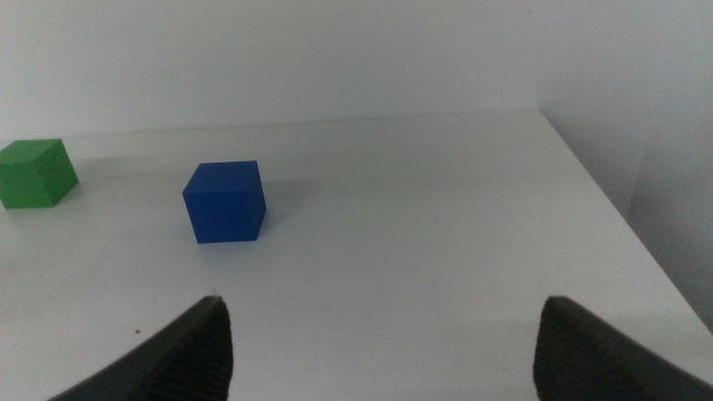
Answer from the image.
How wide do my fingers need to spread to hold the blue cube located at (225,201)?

6.9 centimeters

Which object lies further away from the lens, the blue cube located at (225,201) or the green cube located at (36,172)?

the green cube

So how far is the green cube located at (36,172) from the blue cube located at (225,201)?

21.3 centimeters

